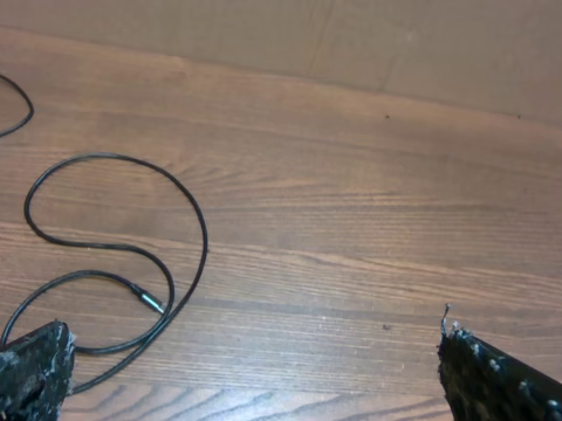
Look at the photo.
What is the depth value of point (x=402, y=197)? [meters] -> 0.576
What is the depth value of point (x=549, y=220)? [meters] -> 0.623
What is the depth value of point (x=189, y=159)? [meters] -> 0.523
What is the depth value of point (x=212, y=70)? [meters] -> 0.656
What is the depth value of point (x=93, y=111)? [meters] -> 0.533
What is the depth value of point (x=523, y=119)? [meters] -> 0.796
